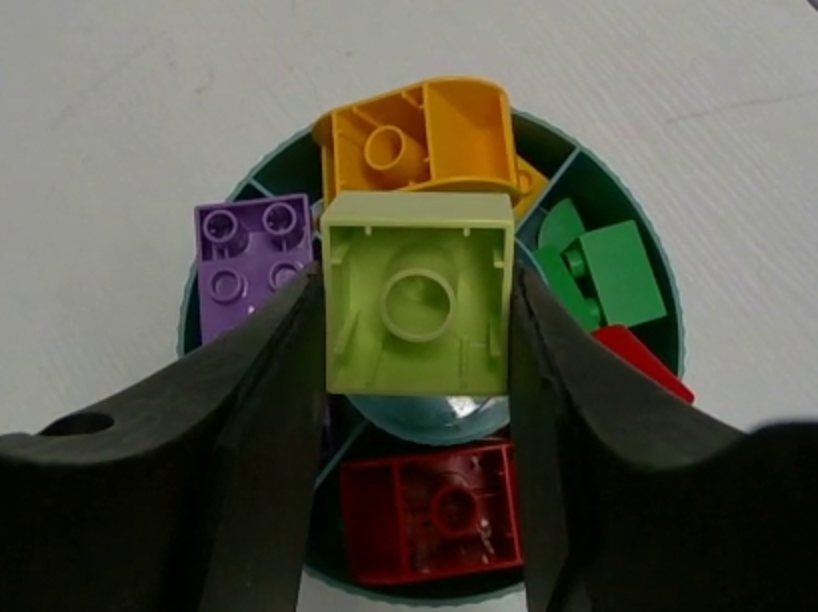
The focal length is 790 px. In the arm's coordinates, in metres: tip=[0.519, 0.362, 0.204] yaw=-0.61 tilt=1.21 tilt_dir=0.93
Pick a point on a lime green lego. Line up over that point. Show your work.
Lime green lego: at (417, 261)
Spot straight below the gripper: (421, 284)
Gap right in the picture ~ -0.001 m
Gap up in the picture ~ 0.002 m
Picture right, in the arm's axes = (cos(yaw), sin(yaw)) = (cos(-0.61), sin(-0.61)) = (0.820, -0.573)
Picture up, in the arm's axes = (-sin(yaw), cos(yaw)) = (0.573, 0.820)
Move = gap right * picture right + gap up * picture up = -0.001 * (0.820, -0.573) + 0.002 * (0.573, 0.820) = (0.000, 0.002) m
Target = tip + move = (0.519, 0.362) + (0.000, 0.002) = (0.519, 0.364) m
Distance to move = sqrt(0.000**2 + 0.002**2) = 0.002 m
Lined up before the move (within 0.02 m)? 0.002 < 0.02, so yes
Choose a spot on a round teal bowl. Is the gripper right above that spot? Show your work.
Round teal bowl: at (363, 435)
Spot straight below the gripper: (421, 284)
Gap right in the picture ~ -0.012 m
Gap up in the picture ~ -0.025 m
Picture right, in the arm's axes = (cos(yaw), sin(yaw)) = (cos(-0.61), sin(-0.61)) = (0.820, -0.573)
Picture up, in the arm's axes = (-sin(yaw), cos(yaw)) = (0.573, 0.820)
Move = gap right * picture right + gap up * picture up = -0.012 * (0.820, -0.573) + (-0.025) * (0.573, 0.820) = (-0.024, -0.014) m
Target = tip + move = (0.519, 0.362) + (-0.024, -0.014) = (0.495, 0.348) m
Distance to move = sqrt((-0.024)**2 + (-0.014)**2) = 0.028 m
Lined up (within 0.02 m)? 0.028 >= 0.02, so no
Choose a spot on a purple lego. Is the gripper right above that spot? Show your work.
Purple lego: at (257, 241)
Spot straight below the gripper: (421, 284)
Gap right in the picture ~ -0.042 m
Gap up in the picture ~ 0.025 m
Picture right, in the arm's axes = (cos(yaw), sin(yaw)) = (cos(-0.61), sin(-0.61)) = (0.820, -0.573)
Picture up, in the arm's axes = (-sin(yaw), cos(yaw)) = (0.573, 0.820)
Move = gap right * picture right + gap up * picture up = -0.042 * (0.820, -0.573) + 0.025 * (0.573, 0.820) = (-0.020, 0.045) m
Target = tip + move = (0.519, 0.362) + (-0.020, 0.045) = (0.499, 0.407) m
Distance to move = sqrt((-0.020)**2 + 0.045**2) = 0.049 m
Lined up (within 0.02 m)? 0.049 >= 0.02, so no
